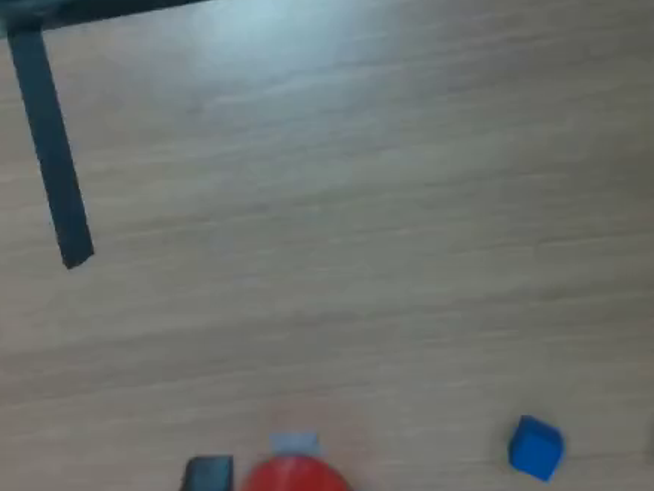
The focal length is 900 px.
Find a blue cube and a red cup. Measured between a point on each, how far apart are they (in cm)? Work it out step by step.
Blue cube: pixel (537, 447), depth ≈ 56.3 cm
Red cup: pixel (293, 488), depth ≈ 57.0 cm
Gap in the image plane ≈ 15.3 cm
Depth gap = 57.0 − 56.3 = 0.7 cm
Straight-line distance = √(gap in the image plane² + depth gap²) = √(15.3² + 0.7²) = 15.3 cm
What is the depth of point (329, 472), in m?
0.608
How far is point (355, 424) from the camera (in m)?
0.607
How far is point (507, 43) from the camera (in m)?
0.546
